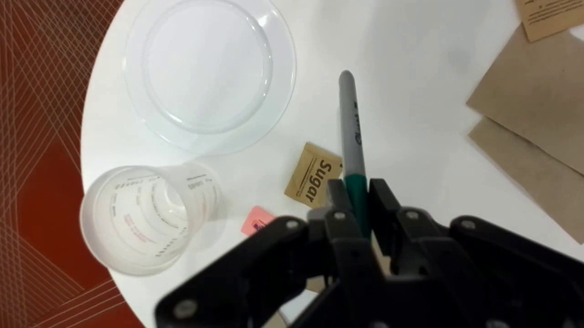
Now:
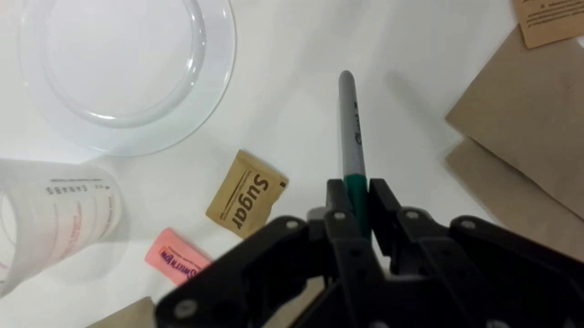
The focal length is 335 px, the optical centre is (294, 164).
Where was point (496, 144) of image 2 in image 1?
[507, 120]
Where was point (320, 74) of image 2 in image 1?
[365, 78]
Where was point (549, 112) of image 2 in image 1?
[549, 91]
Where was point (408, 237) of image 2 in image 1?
on the gripper
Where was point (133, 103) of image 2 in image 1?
[220, 114]
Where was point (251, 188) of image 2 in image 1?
[318, 171]
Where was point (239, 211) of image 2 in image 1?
[310, 189]
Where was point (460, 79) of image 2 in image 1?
[477, 71]
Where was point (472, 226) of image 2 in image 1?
on the gripper
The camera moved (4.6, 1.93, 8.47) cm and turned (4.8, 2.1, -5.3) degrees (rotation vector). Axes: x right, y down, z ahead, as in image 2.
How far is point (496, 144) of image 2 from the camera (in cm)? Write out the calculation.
Match in image 1: (507, 120)
Lens distortion: small
Without the rotation = (507, 120) rotated by (-4.8, -2.1, 5.3) degrees = (491, 168)
Parallax in y = 168 - 144 = 24 px
Pixels from centre = 168 - 164 = 4 px
Depth = (focal length * move down - pixels from centre * move ahead) / parallax = (335 * 1.93 - 4 * 8.47) / 24 = (646.55 - 33.88) / 24 = 612.67 / 24 = 25.5 cm
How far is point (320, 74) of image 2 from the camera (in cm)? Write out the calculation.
Match in image 1: (365, 78)
Lens distortion: small
Without the rotation = (365, 78) rotated by (-4.8, -2.1, 5.3) degrees = (357, 114)
Parallax in y = 114 - 74 = 40 px
Pixels from centre = 114 - 164 = -50 px
Depth = (focal length * move down - pixels from centre * move ahead) / parallax = (335 * 1.93 - (-50) * 8.47) / 40 = (646.55 - (-423.5)) / 40 = 1070.05 / 40 = 26.8 cm
